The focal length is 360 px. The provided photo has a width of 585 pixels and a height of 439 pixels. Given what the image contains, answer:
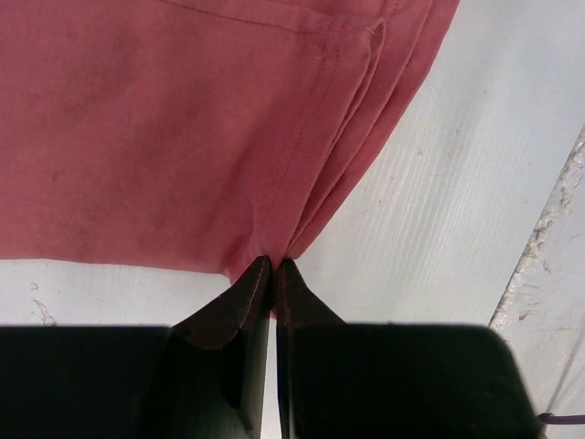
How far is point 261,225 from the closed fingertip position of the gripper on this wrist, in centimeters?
2.1

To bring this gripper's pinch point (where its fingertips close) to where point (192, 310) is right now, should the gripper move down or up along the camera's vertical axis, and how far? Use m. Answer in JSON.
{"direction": "down", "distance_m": 0.031}

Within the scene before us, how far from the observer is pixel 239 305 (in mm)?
95

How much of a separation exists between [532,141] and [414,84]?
98 mm

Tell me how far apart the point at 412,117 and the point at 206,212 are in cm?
12.0

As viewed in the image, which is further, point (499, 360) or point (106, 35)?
point (106, 35)

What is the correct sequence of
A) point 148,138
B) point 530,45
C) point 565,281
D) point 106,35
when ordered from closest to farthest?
point 106,35 < point 148,138 < point 530,45 < point 565,281

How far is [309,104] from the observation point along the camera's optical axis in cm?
16.7

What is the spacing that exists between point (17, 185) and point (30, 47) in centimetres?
5.9

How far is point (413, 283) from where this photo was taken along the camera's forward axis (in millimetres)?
231

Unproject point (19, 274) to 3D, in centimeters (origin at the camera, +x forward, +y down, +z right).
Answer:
(17.2, 2.4, -13.1)

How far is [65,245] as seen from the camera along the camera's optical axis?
17.1 centimetres

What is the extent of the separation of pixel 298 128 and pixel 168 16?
0.233 feet

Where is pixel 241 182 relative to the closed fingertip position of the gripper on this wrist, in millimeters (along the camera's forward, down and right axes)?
(26, -38, -18)

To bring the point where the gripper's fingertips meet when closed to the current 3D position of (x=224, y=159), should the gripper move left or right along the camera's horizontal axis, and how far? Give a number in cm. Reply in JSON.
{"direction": "left", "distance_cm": 2.6}

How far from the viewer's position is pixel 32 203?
16.2cm

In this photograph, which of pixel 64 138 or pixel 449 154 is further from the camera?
pixel 449 154

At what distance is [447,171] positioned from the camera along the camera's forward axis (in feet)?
0.680

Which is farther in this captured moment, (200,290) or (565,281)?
(565,281)

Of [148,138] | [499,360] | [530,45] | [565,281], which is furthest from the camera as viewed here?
[565,281]

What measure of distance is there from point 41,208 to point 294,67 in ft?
0.443

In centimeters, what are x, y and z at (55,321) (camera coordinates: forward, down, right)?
(18.4, 5.0, -12.2)

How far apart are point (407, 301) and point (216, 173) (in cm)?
14.9

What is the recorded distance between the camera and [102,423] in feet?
0.099

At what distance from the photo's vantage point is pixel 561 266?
0.257m

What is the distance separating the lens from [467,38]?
18.2 cm

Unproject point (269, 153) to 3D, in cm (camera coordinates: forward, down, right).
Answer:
(17.0, -3.4, -0.9)
